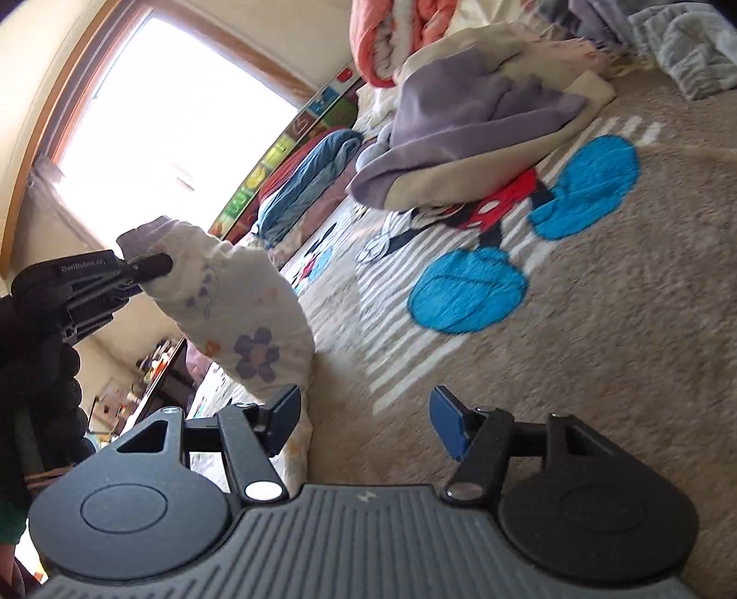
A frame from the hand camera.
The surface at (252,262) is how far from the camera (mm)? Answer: 281 mm.
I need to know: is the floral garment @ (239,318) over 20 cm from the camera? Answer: Yes.
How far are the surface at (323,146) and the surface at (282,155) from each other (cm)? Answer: 45 cm.
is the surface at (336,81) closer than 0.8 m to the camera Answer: No.
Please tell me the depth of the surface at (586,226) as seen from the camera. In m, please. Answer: 0.15 m.
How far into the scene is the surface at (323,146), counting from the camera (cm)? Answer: 121 cm.
